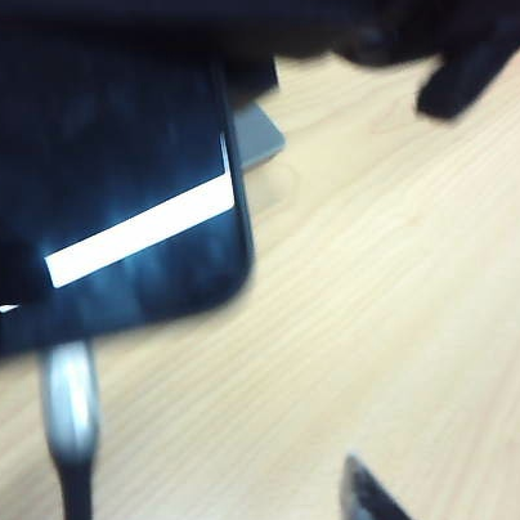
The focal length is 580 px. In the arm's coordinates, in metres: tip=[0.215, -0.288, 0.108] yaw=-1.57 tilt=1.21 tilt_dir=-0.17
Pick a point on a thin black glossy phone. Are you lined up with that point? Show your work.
Thin black glossy phone: at (32, 195)
Spot straight below the gripper: below the picture
Offset right in the picture ≈ -0.029 m
Offset up in the picture ≈ 0.038 m
Picture right, in the arm's axes = (cos(yaw), sin(yaw)) = (cos(-1.57), sin(-1.57)) = (0.001, -1.000)
Picture up, in the arm's axes = (-sin(yaw), cos(yaw)) = (1.000, 0.001)
Move = offset right * picture right + offset up * picture up = -0.029 * (0.001, -1.000) + 0.038 * (1.000, 0.001) = (0.038, 0.029) m
Target = tip + move = (0.215, -0.288) + (0.038, 0.029) = (0.253, -0.259) m
Distance to move = sqrt(0.038^2 + 0.029^2) = 0.048 m
Lined up (within 0.02 m)? 0.048 >= 0.02, so no
